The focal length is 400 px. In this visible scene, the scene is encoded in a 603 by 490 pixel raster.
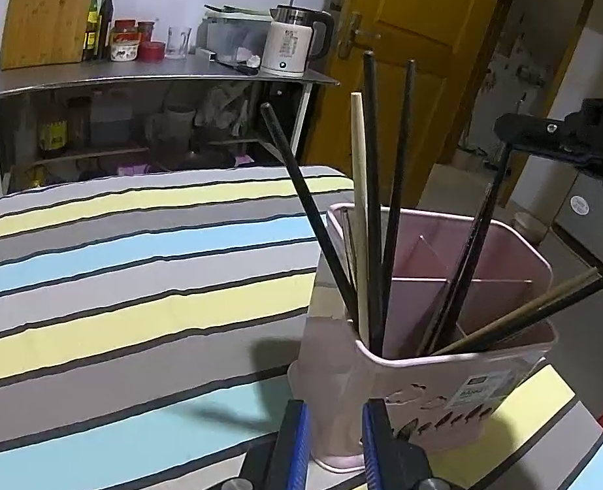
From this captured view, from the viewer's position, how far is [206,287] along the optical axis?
356mm

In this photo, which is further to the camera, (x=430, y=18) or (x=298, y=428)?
(x=430, y=18)

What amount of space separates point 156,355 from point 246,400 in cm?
7.7

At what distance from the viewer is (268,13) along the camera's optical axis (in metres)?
1.28

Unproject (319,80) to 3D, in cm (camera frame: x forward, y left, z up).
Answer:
(126.7, -4.8, 55.5)

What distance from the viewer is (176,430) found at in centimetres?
23.3

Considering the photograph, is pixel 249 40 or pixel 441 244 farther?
pixel 249 40

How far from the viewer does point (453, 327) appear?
21.8 cm

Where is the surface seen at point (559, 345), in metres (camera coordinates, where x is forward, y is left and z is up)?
(0.988, -0.766, -0.278)

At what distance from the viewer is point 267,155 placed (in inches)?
62.44

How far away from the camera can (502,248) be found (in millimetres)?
271

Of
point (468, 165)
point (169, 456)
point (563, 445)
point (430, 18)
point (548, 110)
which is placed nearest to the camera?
point (169, 456)

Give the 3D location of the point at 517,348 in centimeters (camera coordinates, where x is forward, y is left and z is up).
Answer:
(20.2, -12.5, -5.7)

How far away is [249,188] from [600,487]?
533 millimetres

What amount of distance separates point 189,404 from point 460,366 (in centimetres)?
17.9

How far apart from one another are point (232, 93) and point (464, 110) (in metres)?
2.36

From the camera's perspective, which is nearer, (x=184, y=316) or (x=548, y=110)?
(x=184, y=316)

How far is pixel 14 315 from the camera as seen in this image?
0.28 m

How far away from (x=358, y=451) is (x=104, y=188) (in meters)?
0.43

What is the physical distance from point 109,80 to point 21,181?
57.8cm

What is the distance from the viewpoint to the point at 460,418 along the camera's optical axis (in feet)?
0.78

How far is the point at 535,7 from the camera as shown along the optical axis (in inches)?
103.93

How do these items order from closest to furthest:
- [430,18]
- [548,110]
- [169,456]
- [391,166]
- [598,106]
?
[598,106], [169,456], [430,18], [391,166], [548,110]
